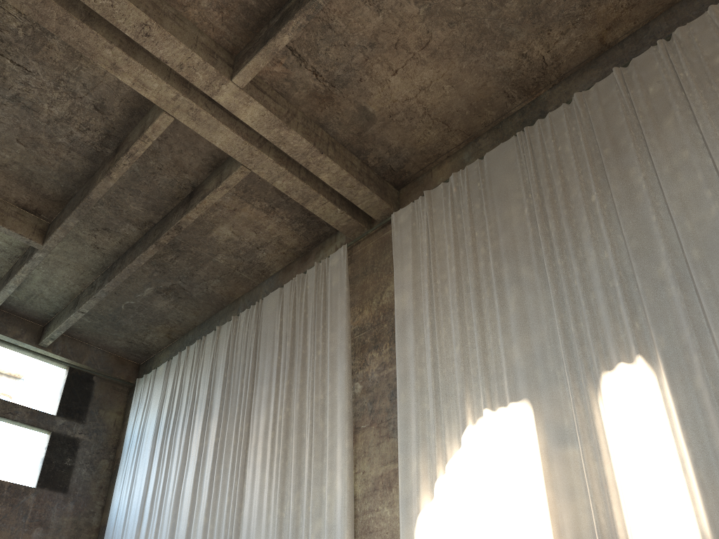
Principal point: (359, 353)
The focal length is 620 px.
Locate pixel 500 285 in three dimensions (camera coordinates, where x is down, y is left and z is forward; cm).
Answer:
(-90, -191, 832)

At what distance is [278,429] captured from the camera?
35.1 feet

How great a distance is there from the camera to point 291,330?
1156cm

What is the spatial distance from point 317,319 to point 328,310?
272 millimetres

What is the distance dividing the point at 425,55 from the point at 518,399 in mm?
5152

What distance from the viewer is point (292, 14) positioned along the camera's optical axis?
7895 mm

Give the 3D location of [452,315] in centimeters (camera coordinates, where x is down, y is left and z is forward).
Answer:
(-53, -131, 871)

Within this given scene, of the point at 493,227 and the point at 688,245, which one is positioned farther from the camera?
the point at 493,227

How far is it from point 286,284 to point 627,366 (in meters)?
7.35

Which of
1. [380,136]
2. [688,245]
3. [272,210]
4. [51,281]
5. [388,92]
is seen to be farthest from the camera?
[51,281]

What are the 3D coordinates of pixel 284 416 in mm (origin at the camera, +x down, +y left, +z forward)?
(1097, 1288, 10632)

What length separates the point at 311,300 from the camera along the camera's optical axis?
11517 mm

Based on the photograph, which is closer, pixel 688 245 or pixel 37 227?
pixel 688 245

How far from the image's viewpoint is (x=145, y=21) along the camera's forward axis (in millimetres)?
7898

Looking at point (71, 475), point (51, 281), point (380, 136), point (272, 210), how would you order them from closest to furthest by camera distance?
point (380, 136) → point (272, 210) → point (51, 281) → point (71, 475)

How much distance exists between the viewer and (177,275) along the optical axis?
1328 centimetres

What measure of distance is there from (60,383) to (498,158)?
38.7 m

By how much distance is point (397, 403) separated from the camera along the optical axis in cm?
888

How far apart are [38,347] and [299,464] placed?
27.8ft

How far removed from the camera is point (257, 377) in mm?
11829

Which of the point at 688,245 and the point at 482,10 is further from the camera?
the point at 482,10

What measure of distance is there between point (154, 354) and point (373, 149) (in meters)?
8.77

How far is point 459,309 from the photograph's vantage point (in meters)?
8.66
